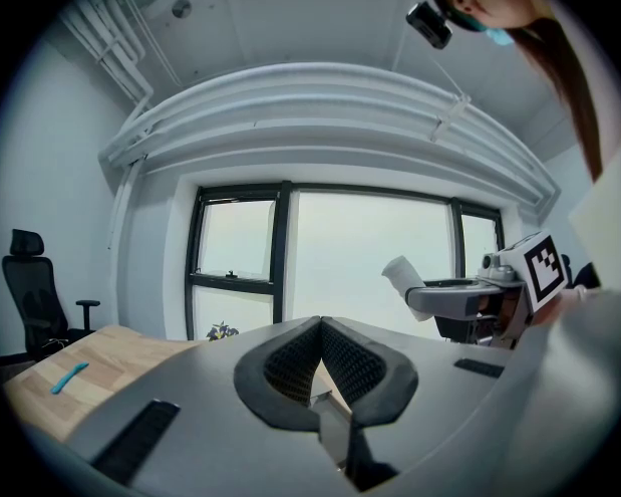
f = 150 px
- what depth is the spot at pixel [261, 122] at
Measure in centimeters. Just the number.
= 79.9
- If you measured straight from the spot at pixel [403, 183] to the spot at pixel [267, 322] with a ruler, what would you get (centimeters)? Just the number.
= 161.3
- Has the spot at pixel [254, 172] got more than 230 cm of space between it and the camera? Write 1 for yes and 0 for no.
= 0
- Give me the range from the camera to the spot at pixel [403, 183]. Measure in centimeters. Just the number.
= 106.0
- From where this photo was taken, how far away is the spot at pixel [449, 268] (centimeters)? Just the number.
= 112.6
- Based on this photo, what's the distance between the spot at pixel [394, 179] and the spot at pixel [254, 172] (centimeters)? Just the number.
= 110.2
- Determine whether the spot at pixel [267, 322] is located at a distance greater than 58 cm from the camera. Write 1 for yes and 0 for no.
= 1
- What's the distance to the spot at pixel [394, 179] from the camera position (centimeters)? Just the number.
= 102.3
